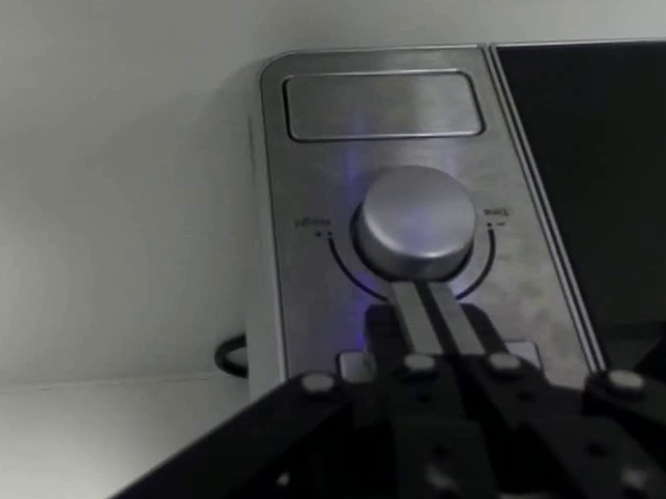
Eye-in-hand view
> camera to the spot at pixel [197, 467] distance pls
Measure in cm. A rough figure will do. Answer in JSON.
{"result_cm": 10}
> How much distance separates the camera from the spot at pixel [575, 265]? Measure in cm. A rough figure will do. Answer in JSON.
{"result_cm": 20}
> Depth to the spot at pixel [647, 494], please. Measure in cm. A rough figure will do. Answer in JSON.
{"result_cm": 9}
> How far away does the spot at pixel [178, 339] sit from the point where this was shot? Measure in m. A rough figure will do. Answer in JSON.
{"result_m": 0.42}
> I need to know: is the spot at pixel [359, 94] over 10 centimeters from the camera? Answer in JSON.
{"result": true}
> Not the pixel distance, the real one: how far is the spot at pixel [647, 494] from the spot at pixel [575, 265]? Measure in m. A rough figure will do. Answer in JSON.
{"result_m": 0.11}
